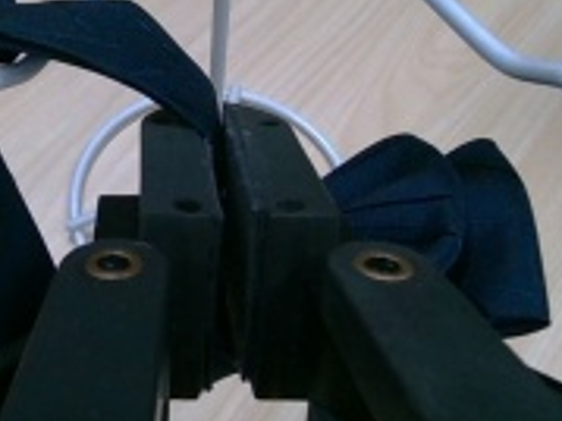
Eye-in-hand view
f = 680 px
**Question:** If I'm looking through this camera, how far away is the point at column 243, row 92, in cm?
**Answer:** 36.8 cm.

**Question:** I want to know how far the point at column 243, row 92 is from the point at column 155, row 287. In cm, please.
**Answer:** 30.5 cm.

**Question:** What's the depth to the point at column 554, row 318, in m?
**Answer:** 0.332 m.

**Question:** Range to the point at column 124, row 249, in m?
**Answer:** 0.078 m.

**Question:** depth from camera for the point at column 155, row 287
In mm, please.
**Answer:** 73 mm.

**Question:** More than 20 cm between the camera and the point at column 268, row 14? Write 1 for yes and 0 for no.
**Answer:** 1

